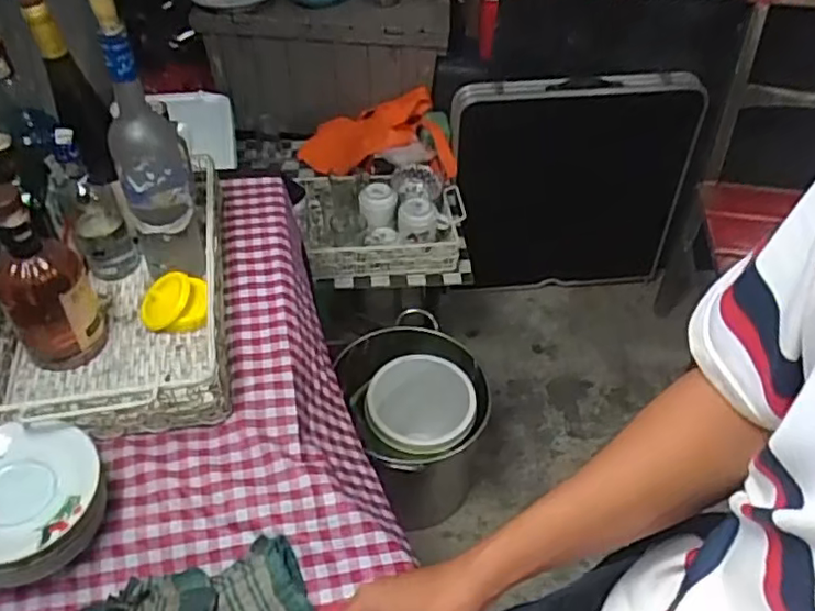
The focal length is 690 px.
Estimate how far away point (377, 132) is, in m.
1.631
